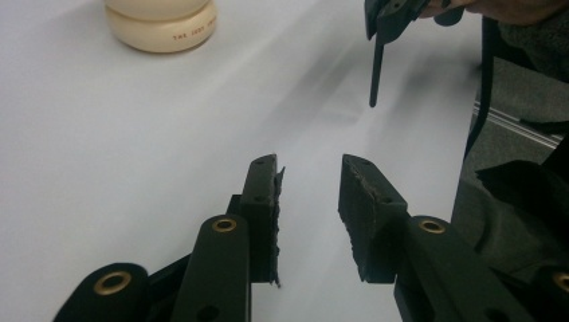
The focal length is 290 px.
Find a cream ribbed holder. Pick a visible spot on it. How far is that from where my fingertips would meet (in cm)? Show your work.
Where the fingertips would meet: at (309, 180), depth: about 11.4 cm
Cream ribbed holder: at (160, 26), depth: about 25.3 cm
Ahead = object depth - fingertip depth = 25.3 - 11.4 = 13.9 cm
Right of the fingertips: about -11.8 cm
Down from the fingertips: about -12.6 cm
Straight-line distance = sqrt(ahead^2 + right^2 + down^2) = sqrt(13.9^2 + (-11.8)^2 + (-12.6)^2) = 22.2 cm
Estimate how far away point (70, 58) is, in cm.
26.2
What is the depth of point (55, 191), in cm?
19.4
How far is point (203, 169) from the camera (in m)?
0.216
